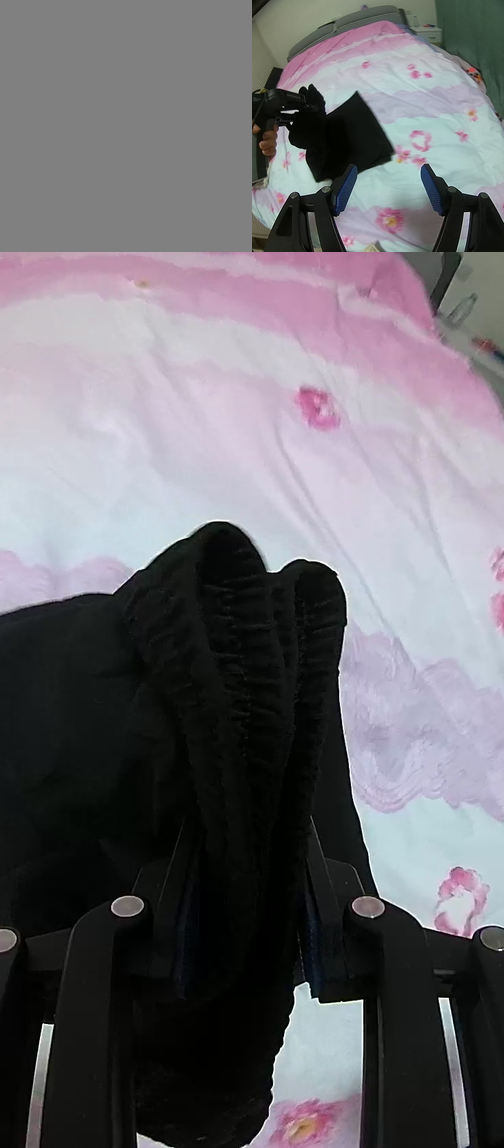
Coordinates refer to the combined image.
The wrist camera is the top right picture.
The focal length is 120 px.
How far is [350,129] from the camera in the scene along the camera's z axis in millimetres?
389

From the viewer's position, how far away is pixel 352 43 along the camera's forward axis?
88.1 cm

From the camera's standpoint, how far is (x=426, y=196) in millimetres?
243

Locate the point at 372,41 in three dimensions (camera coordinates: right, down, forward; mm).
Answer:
(-59, -645, 750)

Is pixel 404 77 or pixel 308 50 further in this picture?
pixel 308 50

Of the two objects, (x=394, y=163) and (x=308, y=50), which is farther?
(x=308, y=50)

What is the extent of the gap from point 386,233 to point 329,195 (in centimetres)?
27.3

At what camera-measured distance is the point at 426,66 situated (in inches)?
16.78

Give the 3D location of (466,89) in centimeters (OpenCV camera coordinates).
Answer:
(33.2, -14.8, 34.8)

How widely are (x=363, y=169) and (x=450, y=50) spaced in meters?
1.755

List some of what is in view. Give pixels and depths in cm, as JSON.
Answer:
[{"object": "pants", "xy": [356, 135], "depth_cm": 37.4}, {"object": "duvet", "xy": [435, 108], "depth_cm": 36.8}]

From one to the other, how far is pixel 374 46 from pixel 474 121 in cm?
75.1

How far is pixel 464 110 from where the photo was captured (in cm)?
33.5

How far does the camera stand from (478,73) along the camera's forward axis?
0.880 metres

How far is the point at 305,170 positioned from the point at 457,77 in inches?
27.26

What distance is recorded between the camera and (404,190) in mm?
267

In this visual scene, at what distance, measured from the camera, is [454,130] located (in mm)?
306

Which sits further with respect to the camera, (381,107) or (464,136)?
(381,107)
